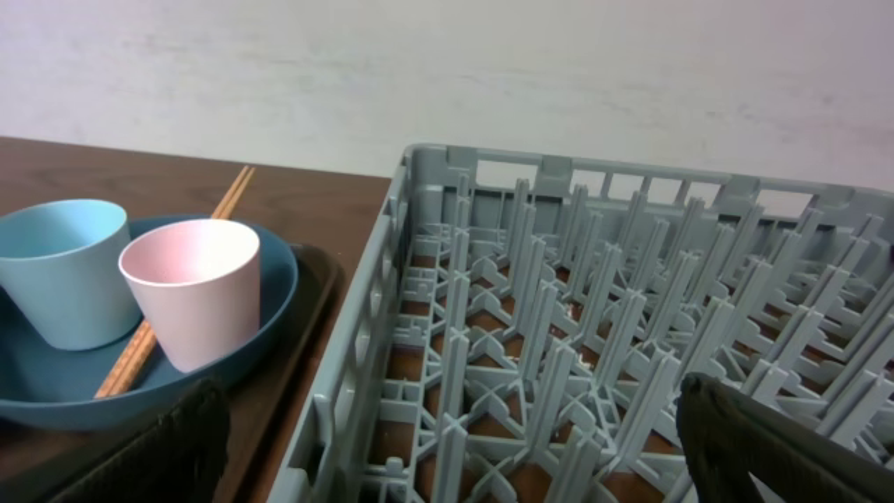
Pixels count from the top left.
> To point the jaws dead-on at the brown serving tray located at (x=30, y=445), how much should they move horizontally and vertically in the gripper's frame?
23.1 cm left, 13.3 cm down
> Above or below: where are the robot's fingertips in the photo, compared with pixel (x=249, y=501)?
above
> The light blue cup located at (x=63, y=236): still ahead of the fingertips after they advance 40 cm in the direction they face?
no
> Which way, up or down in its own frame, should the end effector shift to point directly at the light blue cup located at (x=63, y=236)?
down
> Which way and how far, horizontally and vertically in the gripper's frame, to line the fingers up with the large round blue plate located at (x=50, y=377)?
25.1 cm left, 12.2 cm down
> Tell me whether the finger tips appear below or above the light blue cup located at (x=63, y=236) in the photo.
below
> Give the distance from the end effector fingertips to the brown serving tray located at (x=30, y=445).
28.8 cm
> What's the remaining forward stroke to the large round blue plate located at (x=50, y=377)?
15.3 cm
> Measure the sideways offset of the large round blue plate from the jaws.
25.1 cm left
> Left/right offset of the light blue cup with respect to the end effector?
25.8 cm left
